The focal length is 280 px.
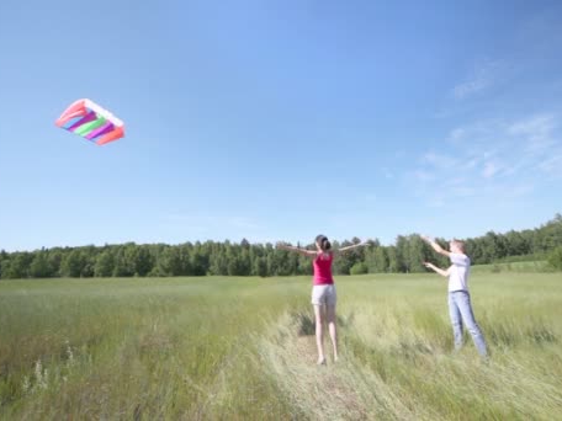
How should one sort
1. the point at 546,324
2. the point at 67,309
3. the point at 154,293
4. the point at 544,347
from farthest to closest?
the point at 154,293, the point at 67,309, the point at 546,324, the point at 544,347

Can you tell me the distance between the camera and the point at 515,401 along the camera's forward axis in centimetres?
265

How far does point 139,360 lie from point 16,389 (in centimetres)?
149

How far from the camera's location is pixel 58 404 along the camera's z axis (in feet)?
10.6

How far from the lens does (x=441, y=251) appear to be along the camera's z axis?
5.05 metres

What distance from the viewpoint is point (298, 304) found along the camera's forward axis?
12.5 metres

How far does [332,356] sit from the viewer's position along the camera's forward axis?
17.2 feet

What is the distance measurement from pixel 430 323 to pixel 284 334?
12.4 feet

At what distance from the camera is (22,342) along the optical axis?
5.60 metres

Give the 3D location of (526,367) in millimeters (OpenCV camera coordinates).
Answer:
(3216, 2063, 3421)

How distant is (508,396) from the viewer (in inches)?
110

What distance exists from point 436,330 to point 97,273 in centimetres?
8737

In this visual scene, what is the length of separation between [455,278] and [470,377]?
211 centimetres

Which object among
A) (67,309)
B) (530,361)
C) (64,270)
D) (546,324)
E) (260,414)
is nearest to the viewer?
(260,414)

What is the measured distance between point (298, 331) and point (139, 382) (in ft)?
15.6

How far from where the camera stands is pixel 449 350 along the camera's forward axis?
17.2 ft

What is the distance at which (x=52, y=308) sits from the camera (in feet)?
35.4

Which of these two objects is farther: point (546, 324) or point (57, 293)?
point (57, 293)

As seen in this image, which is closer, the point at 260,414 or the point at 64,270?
the point at 260,414

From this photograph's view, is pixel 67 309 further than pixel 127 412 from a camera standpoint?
Yes

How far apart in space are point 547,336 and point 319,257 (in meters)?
4.99

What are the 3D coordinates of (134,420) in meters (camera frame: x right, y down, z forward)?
(-1.59, 2.33, 3.16)

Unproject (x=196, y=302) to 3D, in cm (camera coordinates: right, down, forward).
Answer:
(-447, 501, 1526)
